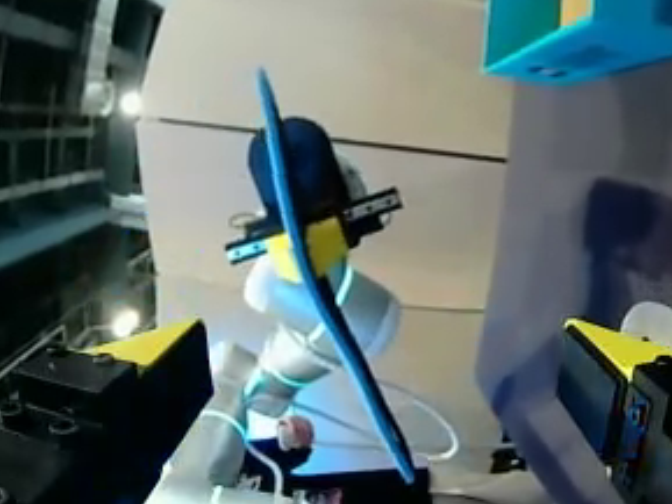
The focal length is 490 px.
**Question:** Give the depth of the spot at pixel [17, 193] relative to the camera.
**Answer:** About 498.8 cm.

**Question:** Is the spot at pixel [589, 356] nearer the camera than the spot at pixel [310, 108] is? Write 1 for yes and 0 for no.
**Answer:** 1

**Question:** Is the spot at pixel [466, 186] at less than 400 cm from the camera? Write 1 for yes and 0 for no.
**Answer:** 1

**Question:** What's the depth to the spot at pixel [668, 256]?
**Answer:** About 45.0 cm.

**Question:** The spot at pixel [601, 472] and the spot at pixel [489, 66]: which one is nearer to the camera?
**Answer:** The spot at pixel [601, 472].

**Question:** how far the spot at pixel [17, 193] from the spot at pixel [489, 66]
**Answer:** About 591.6 cm.

